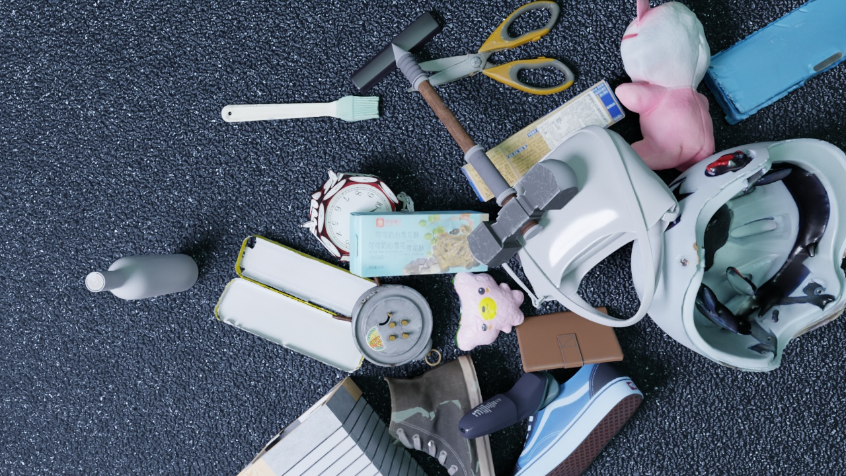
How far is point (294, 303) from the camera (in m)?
0.79
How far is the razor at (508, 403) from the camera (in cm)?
72.6
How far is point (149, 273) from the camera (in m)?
0.71
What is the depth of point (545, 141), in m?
0.75
